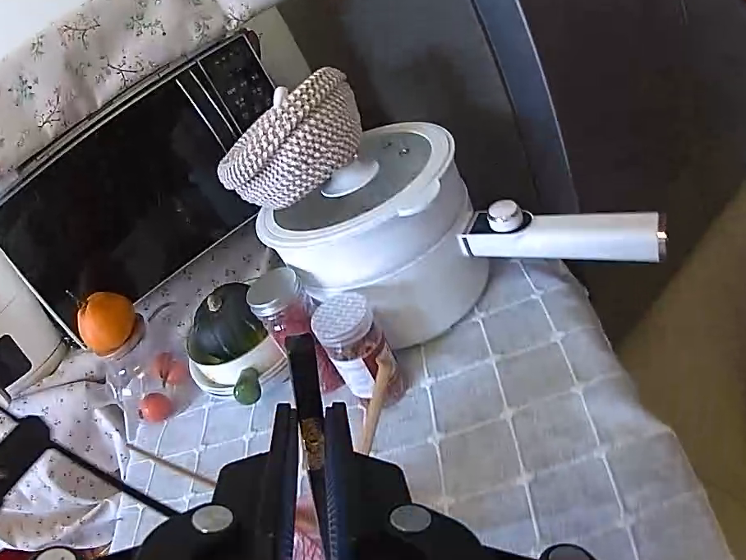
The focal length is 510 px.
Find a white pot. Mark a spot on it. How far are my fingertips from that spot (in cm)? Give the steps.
Where the fingertips would meet: pixel (314, 435), depth ≈ 12.9 cm
White pot: pixel (377, 233), depth ≈ 46.5 cm
Ahead = object depth − fingertip depth = 46.5 − 12.9 = 33.6 cm
Right of the fingertips ≈ 6.1 cm
Down from the fingertips ≈ -9.5 cm
Distance = √(ahead² + right² + down²) = √(33.6² + 6.1² + (-9.5)²) = 35.4 cm
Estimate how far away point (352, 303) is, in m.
0.483
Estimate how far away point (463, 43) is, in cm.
55.4
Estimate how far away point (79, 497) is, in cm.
77.3
